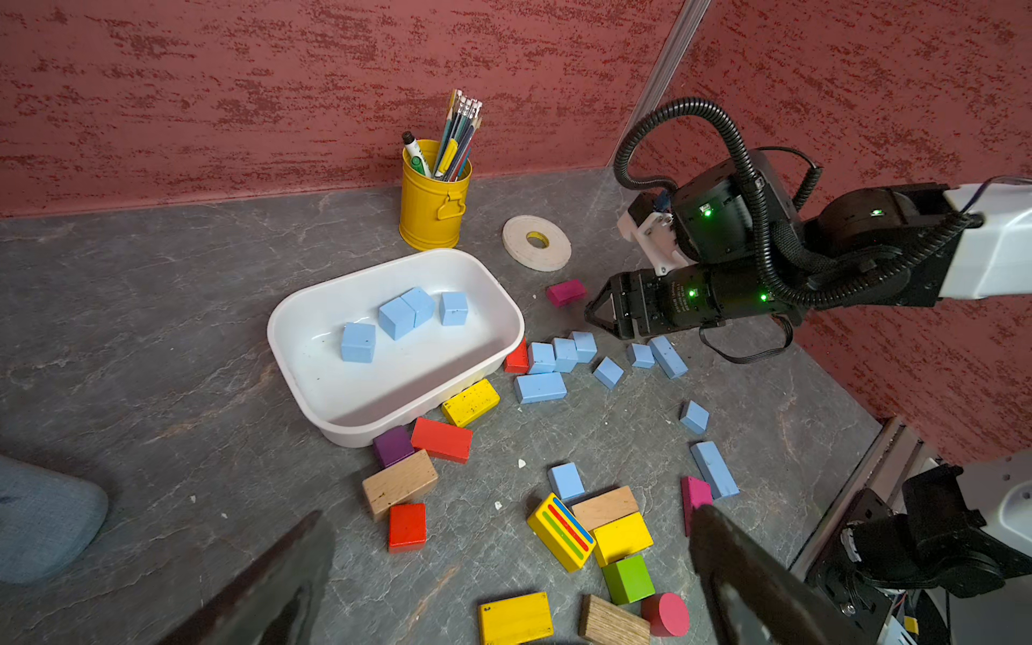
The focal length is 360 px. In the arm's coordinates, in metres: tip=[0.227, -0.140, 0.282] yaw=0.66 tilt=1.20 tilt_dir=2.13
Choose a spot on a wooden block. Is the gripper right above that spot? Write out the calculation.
Wooden block: pixel (403, 482)
Going straight down, the gripper lands at: (422, 614)
Offset right in the picture: about -0.033 m
Offset up in the picture: about 0.086 m
Picture right, in the arm's axes = (cos(yaw), sin(yaw)) = (cos(0.66), sin(0.66)) = (0.790, 0.613)
Picture up, in the arm's axes = (-sin(yaw), cos(yaw)) = (-0.613, 0.790)
Move = offset right * picture right + offset up * picture up = -0.033 * (0.790, 0.613) + 0.086 * (-0.613, 0.790) = (-0.079, 0.048) m
New position = tip + move = (0.227, -0.140) + (-0.079, 0.048) = (0.148, -0.092) m
Length of the move = sqrt((-0.079)^2 + 0.048^2) = 0.092 m
Lined up (within 0.02 m)? 0.092 >= 0.02, so no
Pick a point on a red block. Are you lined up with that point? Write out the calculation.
Red block: pixel (446, 442)
Going straight down, the gripper lands at: (422, 614)
Offset right in the picture: about 0.002 m
Offset up in the picture: about 0.131 m
Picture right, in the arm's axes = (cos(yaw), sin(yaw)) = (cos(0.66), sin(0.66)) = (0.790, 0.613)
Picture up, in the arm's axes = (-sin(yaw), cos(yaw)) = (-0.613, 0.790)
Move = offset right * picture right + offset up * picture up = 0.002 * (0.790, 0.613) + 0.131 * (-0.613, 0.790) = (-0.079, 0.105) m
New position = tip + move = (0.227, -0.140) + (-0.079, 0.105) = (0.148, -0.035) m
Length of the move = sqrt((-0.079)^2 + 0.105^2) = 0.131 m
Lined up (within 0.02 m)? 0.131 >= 0.02, so no
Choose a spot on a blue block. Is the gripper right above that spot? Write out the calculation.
Blue block: pixel (711, 464)
Going straight down, the gripper lands at: (422, 614)
Offset right in the picture: about 0.323 m
Offset up in the picture: about 0.143 m
Picture right, in the arm's axes = (cos(yaw), sin(yaw)) = (cos(0.66), sin(0.66)) = (0.790, 0.613)
Picture up, in the arm's axes = (-sin(yaw), cos(yaw)) = (-0.613, 0.790)
Move = offset right * picture right + offset up * picture up = 0.323 * (0.790, 0.613) + 0.143 * (-0.613, 0.790) = (0.168, 0.311) m
New position = tip + move = (0.227, -0.140) + (0.168, 0.311) = (0.395, 0.171) m
Length of the move = sqrt(0.168^2 + 0.311^2) = 0.353 m
Lined up (within 0.02 m)? 0.353 >= 0.02, so no
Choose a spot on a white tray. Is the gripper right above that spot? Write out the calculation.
White tray: pixel (356, 399)
Going straight down, the gripper lands at: (422, 614)
Offset right in the picture: about -0.095 m
Offset up in the picture: about 0.168 m
Picture right, in the arm's axes = (cos(yaw), sin(yaw)) = (cos(0.66), sin(0.66)) = (0.790, 0.613)
Picture up, in the arm's axes = (-sin(yaw), cos(yaw)) = (-0.613, 0.790)
Move = offset right * picture right + offset up * picture up = -0.095 * (0.790, 0.613) + 0.168 * (-0.613, 0.790) = (-0.178, 0.074) m
New position = tip + move = (0.227, -0.140) + (-0.178, 0.074) = (0.049, -0.066) m
Length of the move = sqrt((-0.178)^2 + 0.074^2) = 0.193 m
Lined up (within 0.02 m)? 0.193 >= 0.02, so no
